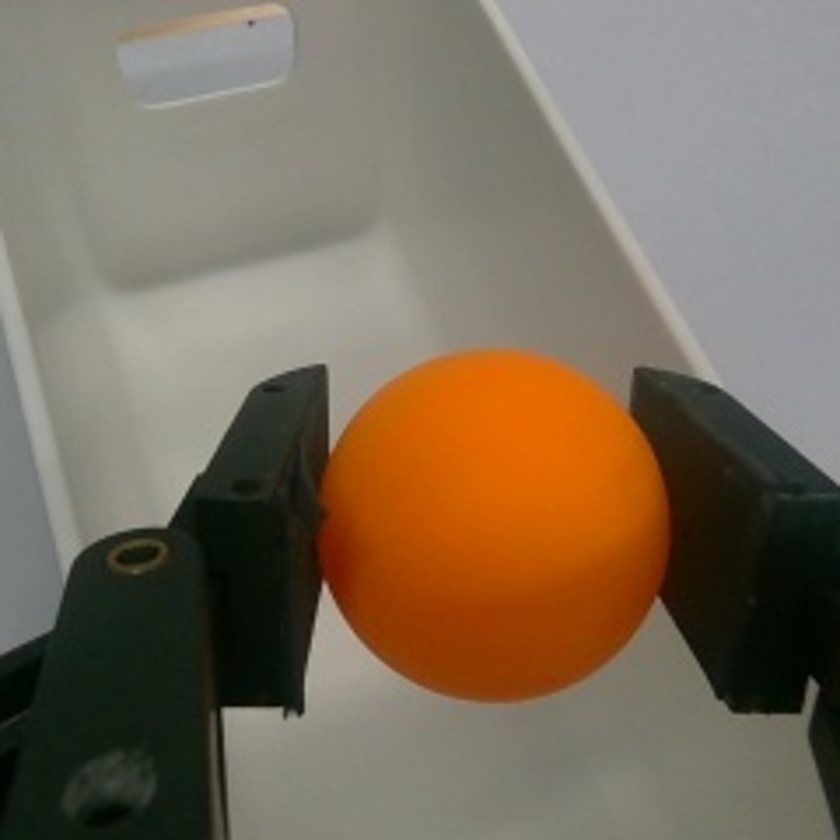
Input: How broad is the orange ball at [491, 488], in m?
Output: 0.039 metres.
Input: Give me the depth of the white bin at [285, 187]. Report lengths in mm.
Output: 211 millimetres.
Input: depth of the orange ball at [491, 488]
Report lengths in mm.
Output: 80 millimetres.
